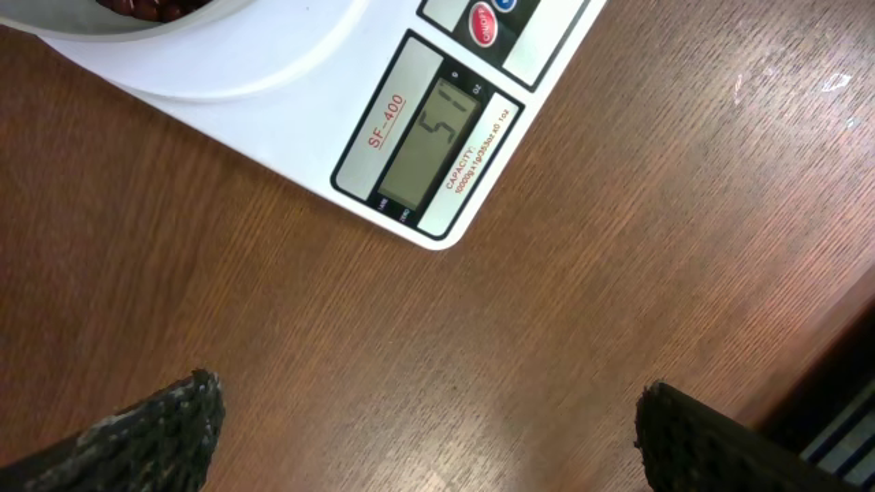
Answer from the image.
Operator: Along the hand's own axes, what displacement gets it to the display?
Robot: right 2 mm, up 39 mm and forward 113 mm
